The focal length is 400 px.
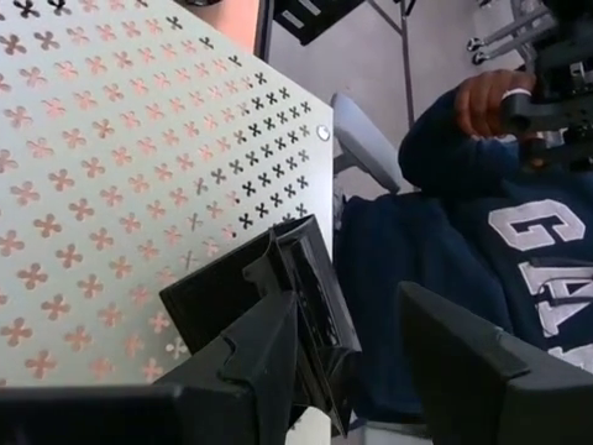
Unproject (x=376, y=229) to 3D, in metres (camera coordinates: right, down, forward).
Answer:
(0.118, 0.010, 0.591)

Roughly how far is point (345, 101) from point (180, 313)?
0.699 meters

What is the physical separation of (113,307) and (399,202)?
0.545 metres

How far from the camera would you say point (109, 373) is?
0.125 metres

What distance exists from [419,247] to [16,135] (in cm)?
50.0

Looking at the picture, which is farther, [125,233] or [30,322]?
[125,233]

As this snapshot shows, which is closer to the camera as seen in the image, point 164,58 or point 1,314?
point 1,314

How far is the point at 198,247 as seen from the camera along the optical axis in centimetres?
15.9

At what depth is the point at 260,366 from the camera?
64 millimetres

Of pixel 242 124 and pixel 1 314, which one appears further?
pixel 242 124

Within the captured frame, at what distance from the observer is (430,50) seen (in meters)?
3.253

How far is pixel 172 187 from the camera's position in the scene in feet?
0.517

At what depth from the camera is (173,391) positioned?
0.117 ft

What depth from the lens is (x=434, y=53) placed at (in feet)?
10.839

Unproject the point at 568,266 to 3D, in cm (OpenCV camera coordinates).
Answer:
(36.7, 5.9, 52.4)

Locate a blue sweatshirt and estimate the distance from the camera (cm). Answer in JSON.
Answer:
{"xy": [525, 247], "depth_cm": 53.7}

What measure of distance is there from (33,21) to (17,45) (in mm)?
12

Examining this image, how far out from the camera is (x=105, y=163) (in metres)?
0.142
